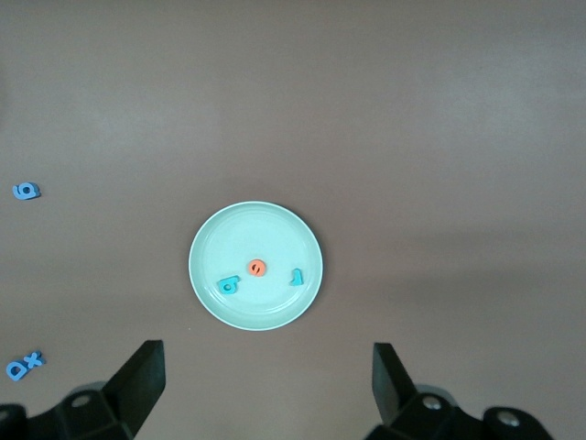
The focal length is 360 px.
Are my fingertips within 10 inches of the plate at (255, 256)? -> no
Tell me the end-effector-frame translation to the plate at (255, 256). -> left: 1.9 inches, down: 1.5 inches, forward: 14.8 inches
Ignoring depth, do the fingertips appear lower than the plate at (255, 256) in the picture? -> yes
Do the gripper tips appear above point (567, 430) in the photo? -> yes
